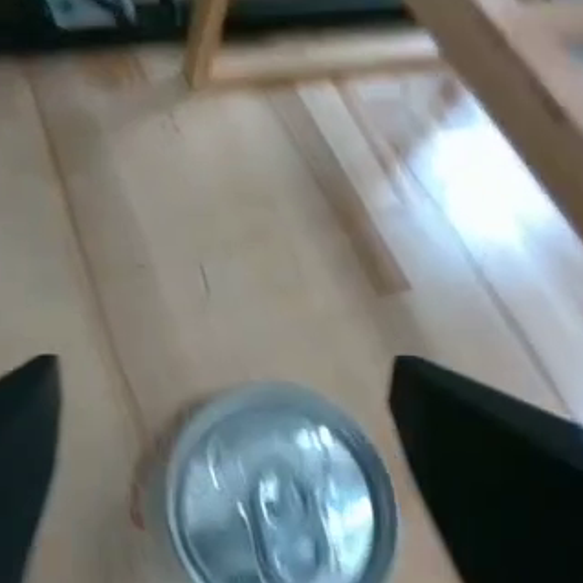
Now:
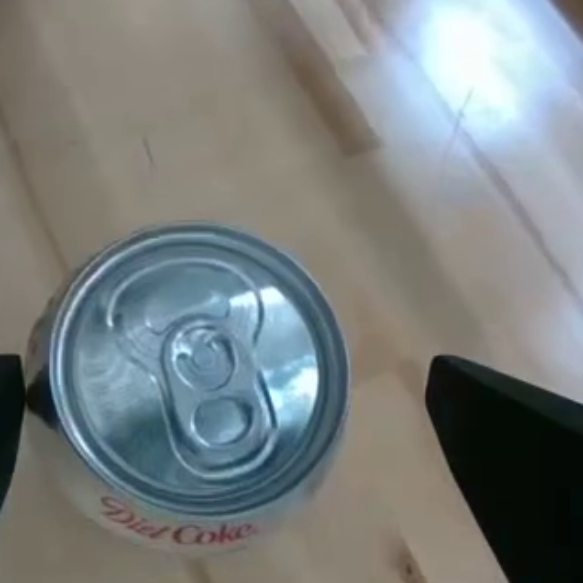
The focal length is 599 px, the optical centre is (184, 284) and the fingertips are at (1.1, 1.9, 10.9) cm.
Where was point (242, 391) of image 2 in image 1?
[313, 529]
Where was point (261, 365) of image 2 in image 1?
[326, 504]
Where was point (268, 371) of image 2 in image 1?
[332, 508]
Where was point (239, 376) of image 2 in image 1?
[311, 518]
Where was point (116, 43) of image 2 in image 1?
[182, 180]
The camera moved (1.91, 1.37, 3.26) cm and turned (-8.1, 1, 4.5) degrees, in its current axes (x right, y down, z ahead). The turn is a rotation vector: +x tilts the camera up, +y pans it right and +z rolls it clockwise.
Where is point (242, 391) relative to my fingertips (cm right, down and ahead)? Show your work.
In image 1: (313, 529)
Lens distortion: small
With the camera's turn undone = (313, 529) rotated by (8.1, -1, -4.5) degrees = (311, 425)
Disparity in x = 311 − 242 = 69 px
Pixels from centre = 311 − 184 = 127 px
Depth = (focal length × move right − pixels from centre × move ahead) / disparity = (599 × 1.91 − 127 × 3.26) / 69 = (1144.09 − 414.02) / 69 = 730.07 / 69 = 10.6 cm
Right of the camera = (x − centre x) × depth / focal length = (242 − 184) × 10.6 / 599 = 1.0 cm
Down from the camera = (y − centre y) × depth / focal length = (391 − 284) × 10.6 / 599 = 1.9 cm
Offset = (right, down, depth) − fingertips = (1.0, 1.9, 10.6) − (1.1, 1.9, 10.9) = (-0.1, 0.0, -0.3) cm
Would closing now pinch that exact spot? yes
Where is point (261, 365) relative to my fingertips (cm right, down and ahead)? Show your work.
In image 1: (326, 504)
Lens distortion: small
With the camera's turn undone = (326, 504) rotated by (8.1, -1, -4.5) degrees = (323, 401)
Disparity in x = 323 − 261 = 62 px
Pixels from centre = 323 − 184 = 139 px
Depth = (focal length × move right − pixels from centre × move ahead) / disparity = (599 × 1.91 − 139 × 3.26) / 62 = (1144.09 − 453.14) / 62 = 690.95 / 62 = 11.1 cm
Right of the camera = (x − centre x) × depth / focal length = (261 − 184) × 11.1 / 599 = 1.4 cm
Down from the camera = (y − centre y) × depth / focal length = (365 − 284) × 11.1 / 599 = 1.5 cm
Offset = (right, down, depth) − fingertips = (1.4, 1.5, 11.1) − (1.1, 1.9, 10.9) = (0.3, -0.4, 0.2) cm
Would closing now pinch that exact spot? yes
